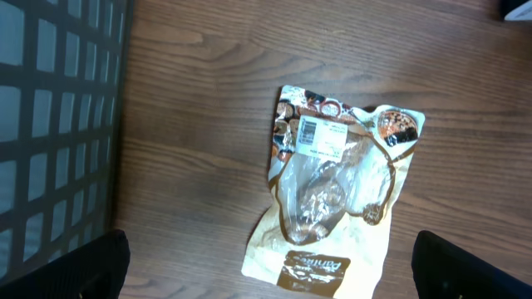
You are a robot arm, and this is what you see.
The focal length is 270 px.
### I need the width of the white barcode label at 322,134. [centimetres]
5.0 centimetres

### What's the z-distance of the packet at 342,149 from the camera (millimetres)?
283 millimetres

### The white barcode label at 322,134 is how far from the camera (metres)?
0.282 metres

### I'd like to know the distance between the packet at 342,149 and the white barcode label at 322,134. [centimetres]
2.7 centimetres

